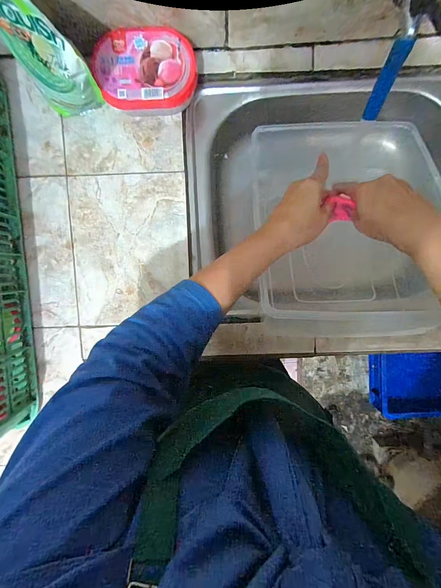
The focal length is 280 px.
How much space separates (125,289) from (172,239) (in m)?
0.12

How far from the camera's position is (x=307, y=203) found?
347 mm

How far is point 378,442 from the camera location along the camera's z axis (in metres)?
1.18

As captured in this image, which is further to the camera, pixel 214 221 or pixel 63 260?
pixel 214 221

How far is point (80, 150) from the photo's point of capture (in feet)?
1.51

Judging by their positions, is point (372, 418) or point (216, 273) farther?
point (372, 418)

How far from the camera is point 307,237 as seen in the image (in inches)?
14.29

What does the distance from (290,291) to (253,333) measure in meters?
0.10

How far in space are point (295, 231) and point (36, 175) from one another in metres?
0.43

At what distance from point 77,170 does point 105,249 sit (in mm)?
135

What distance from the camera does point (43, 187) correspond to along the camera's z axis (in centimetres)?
46.3

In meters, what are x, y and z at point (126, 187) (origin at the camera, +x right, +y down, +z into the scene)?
(-0.153, -0.173, 0.462)

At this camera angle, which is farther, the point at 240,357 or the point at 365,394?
the point at 365,394

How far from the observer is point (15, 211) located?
18.11 inches

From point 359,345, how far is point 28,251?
1.891ft

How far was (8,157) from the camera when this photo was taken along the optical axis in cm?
44.8

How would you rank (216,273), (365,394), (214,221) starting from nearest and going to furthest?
1. (216,273)
2. (214,221)
3. (365,394)

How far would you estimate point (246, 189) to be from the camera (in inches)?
22.77

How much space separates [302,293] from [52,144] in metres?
0.49

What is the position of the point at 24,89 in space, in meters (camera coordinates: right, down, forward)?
(-0.311, -0.324, 0.449)

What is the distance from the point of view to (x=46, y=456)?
0.20 meters

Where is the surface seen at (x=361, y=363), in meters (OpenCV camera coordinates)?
(0.594, 0.292, 1.194)

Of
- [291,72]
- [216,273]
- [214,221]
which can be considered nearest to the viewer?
[216,273]
